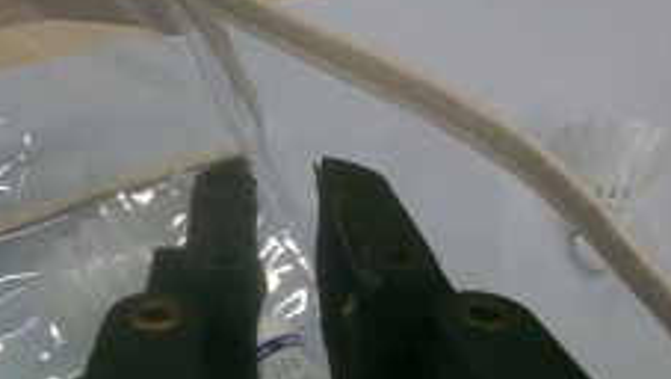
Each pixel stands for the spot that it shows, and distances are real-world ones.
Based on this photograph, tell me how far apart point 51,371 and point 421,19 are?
0.32m

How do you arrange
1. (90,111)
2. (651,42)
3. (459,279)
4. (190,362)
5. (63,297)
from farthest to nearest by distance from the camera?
1. (651,42)
2. (459,279)
3. (90,111)
4. (63,297)
5. (190,362)

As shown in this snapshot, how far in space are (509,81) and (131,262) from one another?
0.892ft

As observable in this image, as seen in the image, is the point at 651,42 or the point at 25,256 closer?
the point at 25,256

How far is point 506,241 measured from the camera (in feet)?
1.28

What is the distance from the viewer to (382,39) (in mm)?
423

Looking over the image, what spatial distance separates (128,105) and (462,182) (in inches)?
7.88

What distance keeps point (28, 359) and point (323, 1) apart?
28.0 cm

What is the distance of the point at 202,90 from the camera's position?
1.197 ft

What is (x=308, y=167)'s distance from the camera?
36.9cm

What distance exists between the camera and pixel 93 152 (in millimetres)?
329

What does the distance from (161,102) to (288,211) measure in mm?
95

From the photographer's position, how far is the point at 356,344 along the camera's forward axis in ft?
0.26

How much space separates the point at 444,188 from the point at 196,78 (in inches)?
6.25

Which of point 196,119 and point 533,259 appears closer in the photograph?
point 196,119

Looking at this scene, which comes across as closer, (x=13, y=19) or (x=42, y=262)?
(x=13, y=19)

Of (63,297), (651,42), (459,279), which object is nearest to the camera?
(63,297)

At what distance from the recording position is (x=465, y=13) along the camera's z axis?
1.494 feet

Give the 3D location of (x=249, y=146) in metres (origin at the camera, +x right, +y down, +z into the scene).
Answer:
(-0.049, -0.024, 0.358)

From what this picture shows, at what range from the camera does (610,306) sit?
0.40 meters

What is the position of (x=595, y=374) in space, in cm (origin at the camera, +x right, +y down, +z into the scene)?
(13.6, 9.9, 37.4)

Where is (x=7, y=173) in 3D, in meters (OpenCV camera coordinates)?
(-0.169, -0.008, 0.309)

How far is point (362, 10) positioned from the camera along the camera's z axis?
427 mm
